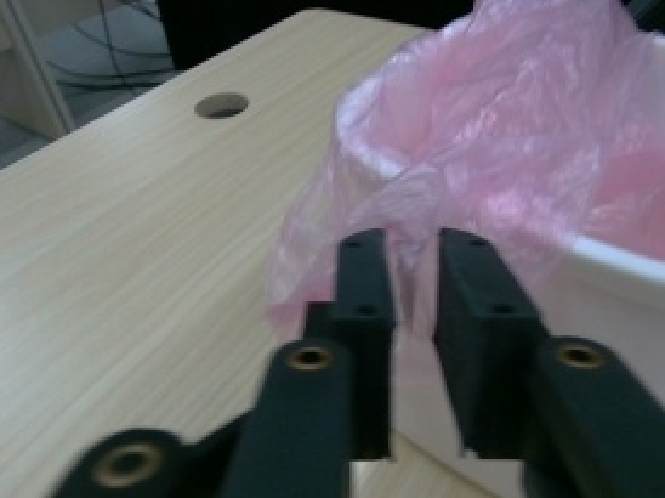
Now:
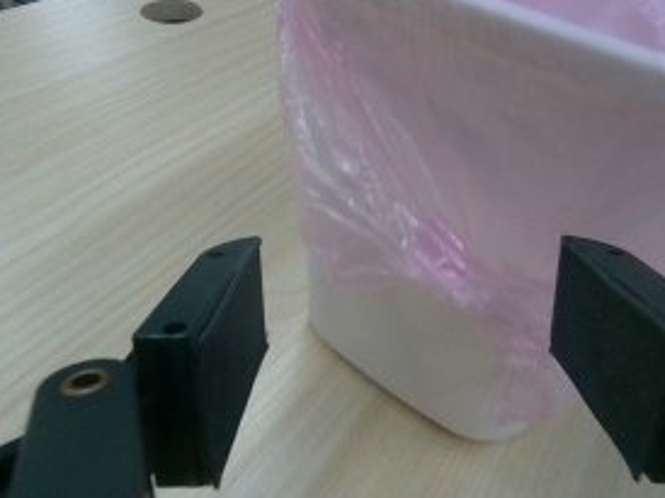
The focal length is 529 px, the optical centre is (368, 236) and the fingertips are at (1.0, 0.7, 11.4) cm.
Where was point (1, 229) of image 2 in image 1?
[117, 340]
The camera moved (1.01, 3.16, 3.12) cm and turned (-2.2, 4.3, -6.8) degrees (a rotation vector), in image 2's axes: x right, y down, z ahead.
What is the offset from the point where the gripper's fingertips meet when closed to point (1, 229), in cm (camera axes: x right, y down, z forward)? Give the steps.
Same point in image 1: (117, 340)
Lens distortion: small
Corrected for the turn = (117, 340) rotated by (2.2, -4.3, 6.8) degrees = (58, 289)
Shift in y = 289 - 229 = 60 px
Pixels from centre = 289 - 236 = 53 px
Depth = (focal length * move down - pixels from centre * move ahead) / shift = (529 * 3.16 - 53 * 3.12) / 60 = (1671.64 - 165.36) / 60 = 1506.28 / 60 = 25.1 cm
Right of the camera ~ -17.7 cm
Down from the camera ~ -0.3 cm
From the fingertips = (right, down, depth) - fingertips = (-17.7, -0.3, 25.1) - (1.0, 0.7, 11.4) = (-18.7, -1.0, 13.7) cm
Is that point where the fingertips would close? no
